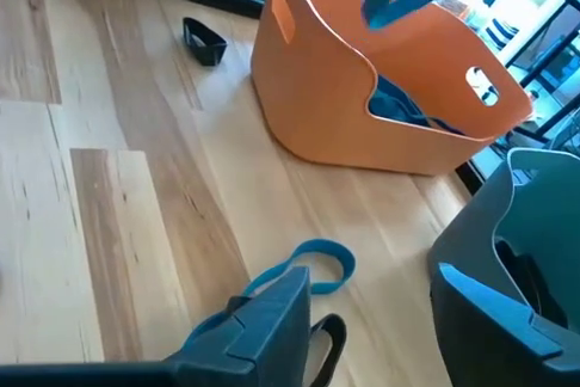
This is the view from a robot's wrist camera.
[request] How far past the fingertips, in the pointing direction, is the orange basket at column 320, row 55 (centimetres)? Roughly is fine.
[reply] 20cm
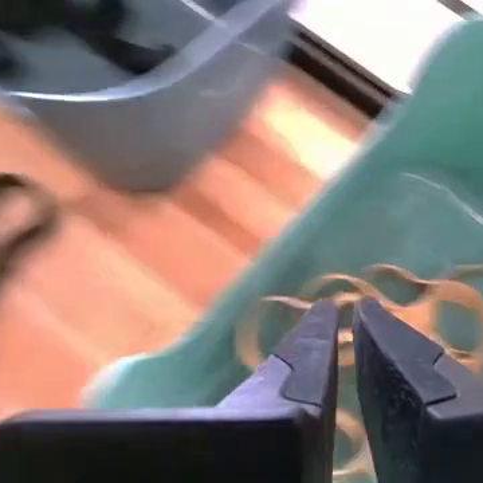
[request] How far past the fingertips, in the pointing direction, is the teal green plastic basket at column 463, row 188 (centimetres)? Roughly is fine.
[reply] 19cm
